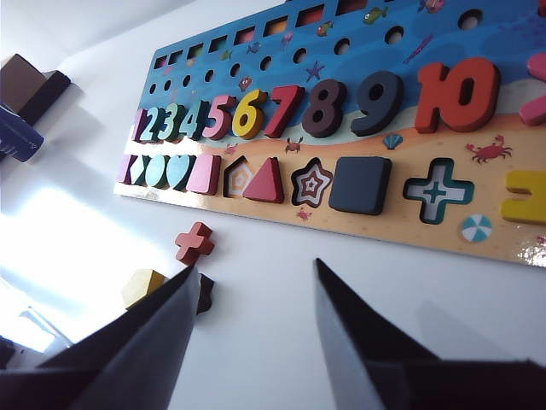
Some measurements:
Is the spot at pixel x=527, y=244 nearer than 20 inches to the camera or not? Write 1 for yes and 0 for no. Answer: 1
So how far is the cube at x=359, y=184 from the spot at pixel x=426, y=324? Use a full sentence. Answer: The Euclidean distance from the cube at x=359, y=184 to the spot at pixel x=426, y=324 measures 3.2 inches.
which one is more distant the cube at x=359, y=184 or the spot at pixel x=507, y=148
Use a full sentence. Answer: For the cube at x=359, y=184 versus the spot at pixel x=507, y=148, the deeper object is the cube at x=359, y=184.
